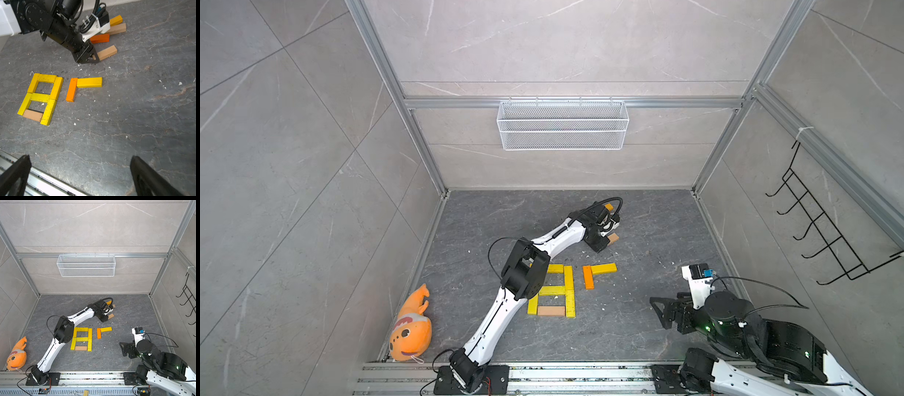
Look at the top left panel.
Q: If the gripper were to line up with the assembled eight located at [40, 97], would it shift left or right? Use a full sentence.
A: With the gripper as reference, the assembled eight located at [40, 97] sits to the left.
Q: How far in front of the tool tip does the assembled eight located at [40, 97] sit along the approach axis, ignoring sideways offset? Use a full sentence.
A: The fingertips would come level with the assembled eight located at [40, 97] after a forward move of 0.321 m.
